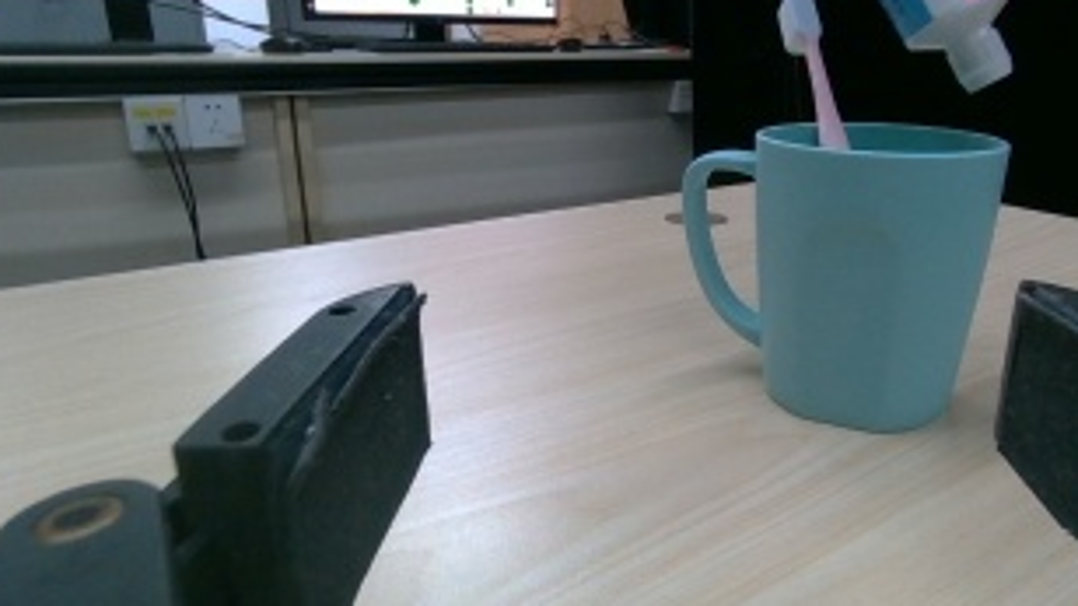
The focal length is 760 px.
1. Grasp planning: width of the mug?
0.111 m
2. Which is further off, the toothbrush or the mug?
the toothbrush
